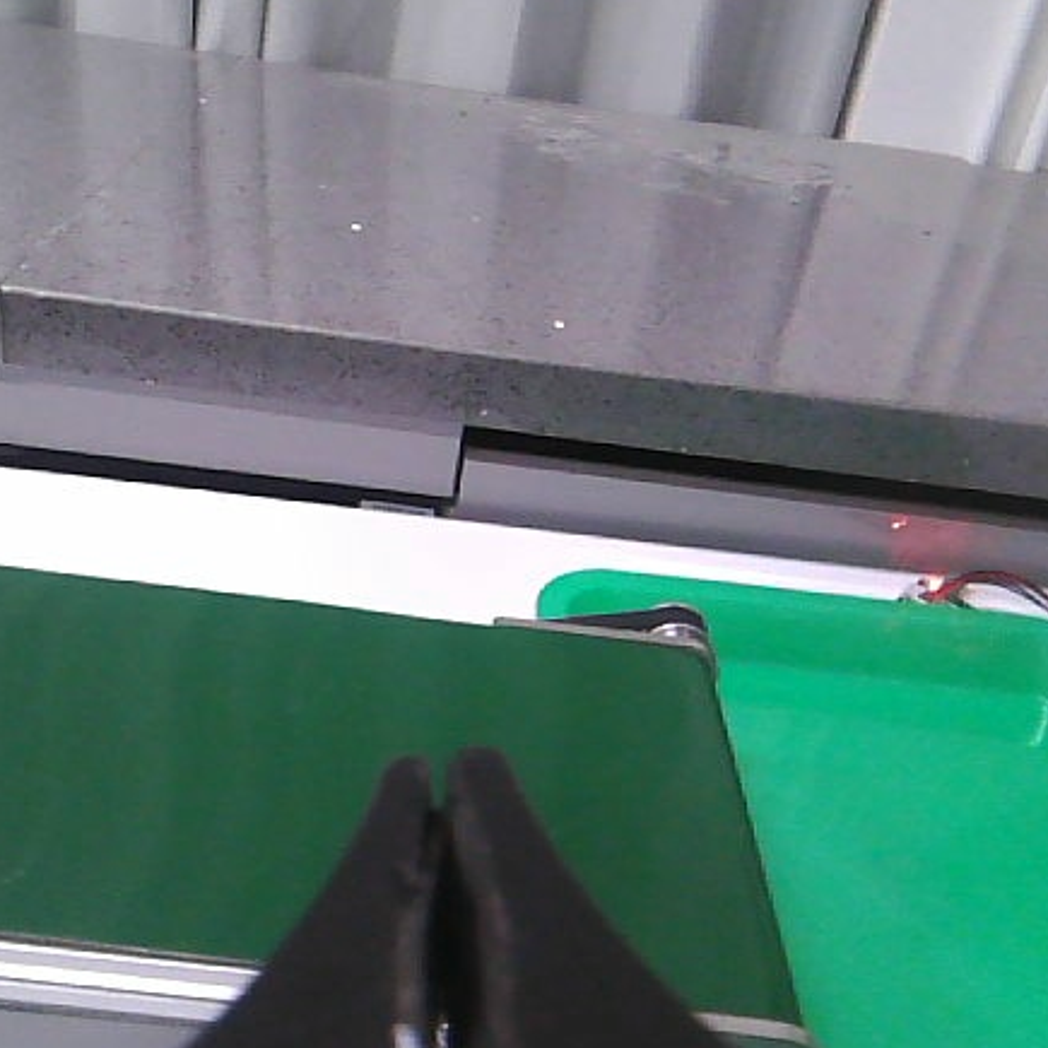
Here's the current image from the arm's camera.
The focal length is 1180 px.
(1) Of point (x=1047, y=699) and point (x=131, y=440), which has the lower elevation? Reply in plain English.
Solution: It's point (x=1047, y=699).
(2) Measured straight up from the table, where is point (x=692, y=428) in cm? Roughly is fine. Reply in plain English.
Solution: It's 7 cm up.
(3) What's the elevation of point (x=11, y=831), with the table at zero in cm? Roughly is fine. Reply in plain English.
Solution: It's 6 cm up.
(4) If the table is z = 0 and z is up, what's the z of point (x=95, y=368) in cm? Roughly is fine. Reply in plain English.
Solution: It's 6 cm up.
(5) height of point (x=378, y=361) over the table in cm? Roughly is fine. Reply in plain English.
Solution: Its height is 8 cm.
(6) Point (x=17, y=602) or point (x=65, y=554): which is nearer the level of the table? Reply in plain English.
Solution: It's point (x=65, y=554).
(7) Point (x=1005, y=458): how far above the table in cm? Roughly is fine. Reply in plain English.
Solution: It's 7 cm up.
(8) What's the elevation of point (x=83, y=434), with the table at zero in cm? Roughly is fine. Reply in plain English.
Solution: Its height is 2 cm.
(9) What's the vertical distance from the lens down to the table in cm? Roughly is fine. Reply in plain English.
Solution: The camera is at 28 cm.
